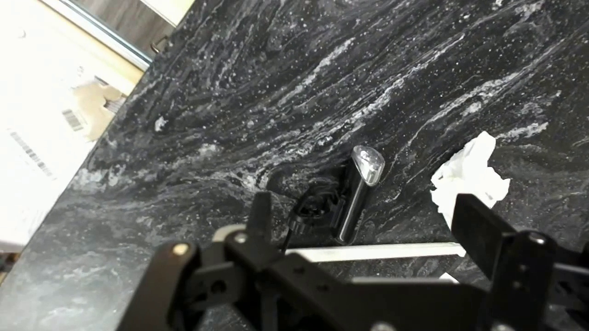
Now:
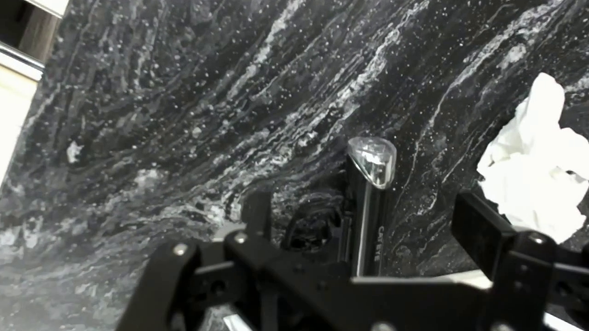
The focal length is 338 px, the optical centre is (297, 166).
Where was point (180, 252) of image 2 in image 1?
on the gripper
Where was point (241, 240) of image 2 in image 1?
on the gripper
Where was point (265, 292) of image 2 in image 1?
on the gripper
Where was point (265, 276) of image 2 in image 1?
on the gripper
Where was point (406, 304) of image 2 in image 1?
on the gripper
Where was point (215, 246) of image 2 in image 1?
on the gripper
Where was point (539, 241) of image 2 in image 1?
on the gripper
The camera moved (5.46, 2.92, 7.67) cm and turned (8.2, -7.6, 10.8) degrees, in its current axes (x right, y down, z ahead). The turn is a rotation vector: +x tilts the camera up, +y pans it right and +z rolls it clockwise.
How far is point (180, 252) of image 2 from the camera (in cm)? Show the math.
In image 1: it moves with the camera, so can't triangulate
Depth by eye ≈ 10.5 cm
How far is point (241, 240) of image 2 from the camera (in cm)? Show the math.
In image 1: it moves with the camera, so can't triangulate
Depth by eye ≈ 11.3 cm
